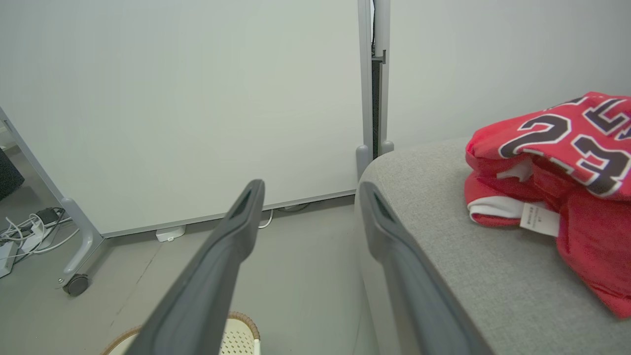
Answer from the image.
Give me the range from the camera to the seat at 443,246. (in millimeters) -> It's about 261 mm away.
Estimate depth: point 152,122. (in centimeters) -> Estimated at 64.2 cm.
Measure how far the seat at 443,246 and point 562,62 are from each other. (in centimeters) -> Roughly 78.1 cm.
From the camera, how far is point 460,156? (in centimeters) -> 39.4 cm, roughly.
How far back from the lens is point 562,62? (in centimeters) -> Somewhere near 63.6 cm.
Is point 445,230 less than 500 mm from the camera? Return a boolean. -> True
